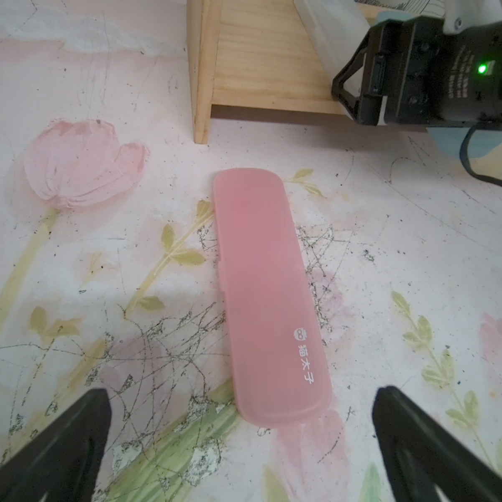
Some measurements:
After going 200mm forward, am I still short of the pink case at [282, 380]?
Options: Yes | No
Answer:
No
Relative to my gripper, is the pink case on the left or the right?
Options: right | left
Answer:
right
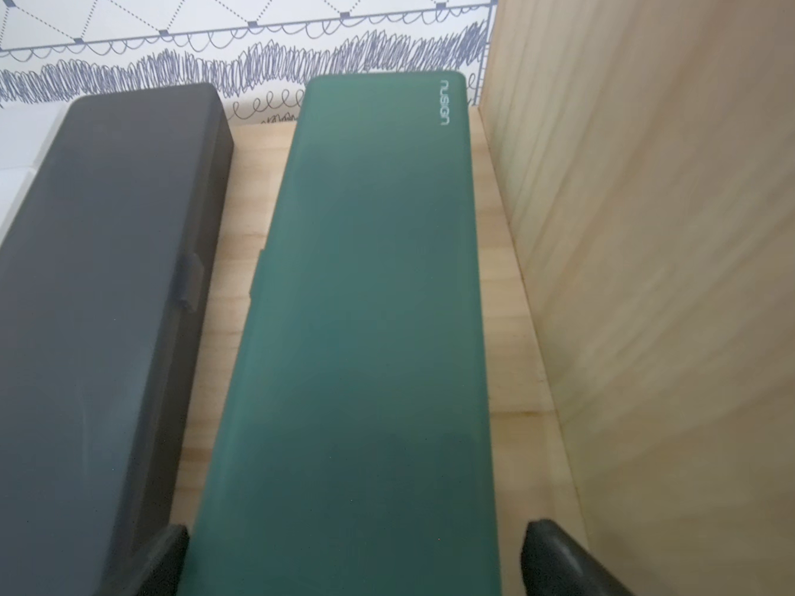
After going 20mm forward, am I still short of the matte black case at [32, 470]?
Options: Yes | No
Answer:
No
Relative to my gripper, is the matte black case on the left or the right?
Options: left | right
Answer:
left
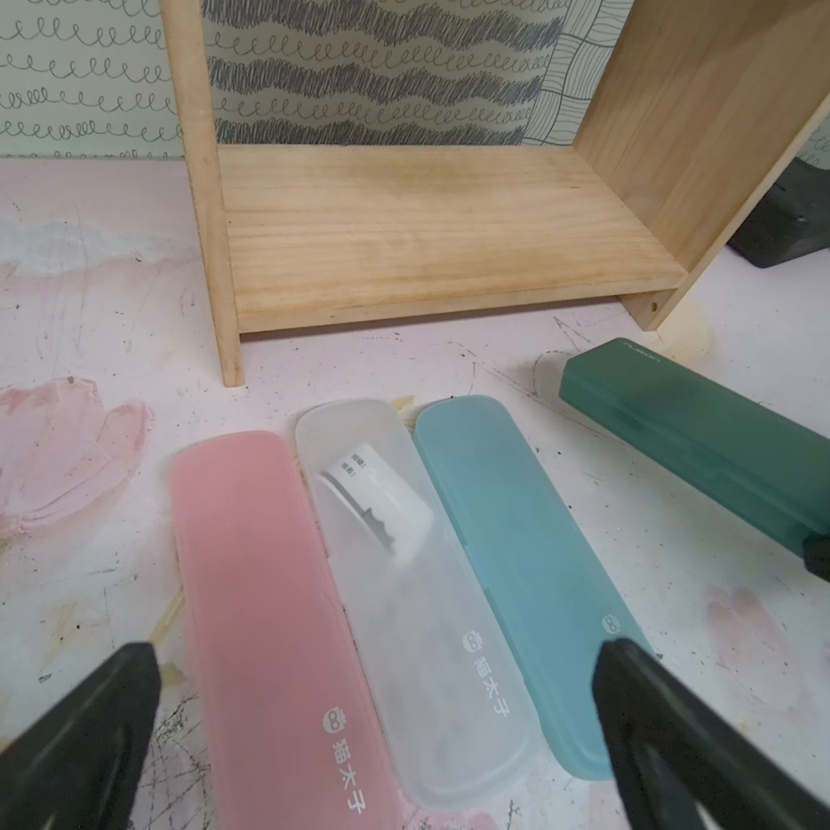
After going 30mm forward, am I still short of the pink case at [299, 762]?
Options: No | Yes
Answer:
Yes
Relative to my gripper, is the pink case at [299, 762] on the left or the right?
Options: right | left
Answer:
left
